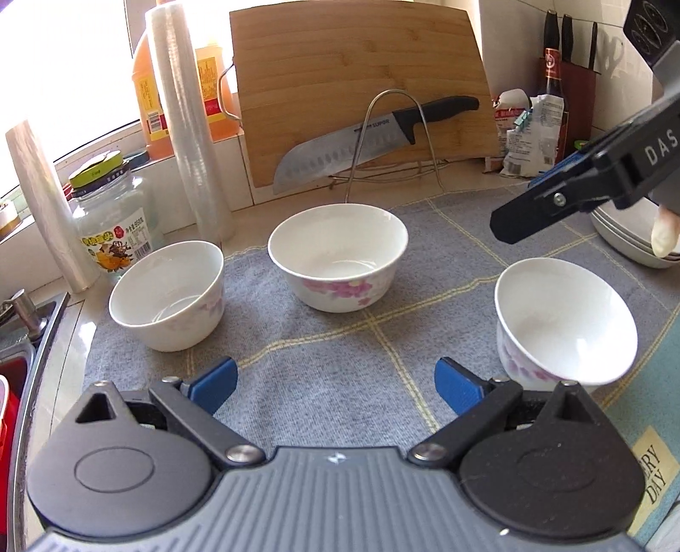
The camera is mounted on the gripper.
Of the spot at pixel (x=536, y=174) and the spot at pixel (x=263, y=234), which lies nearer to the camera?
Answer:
spot at pixel (x=263, y=234)
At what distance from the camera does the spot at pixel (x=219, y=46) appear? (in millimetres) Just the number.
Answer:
308
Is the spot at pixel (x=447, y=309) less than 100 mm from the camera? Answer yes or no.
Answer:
No
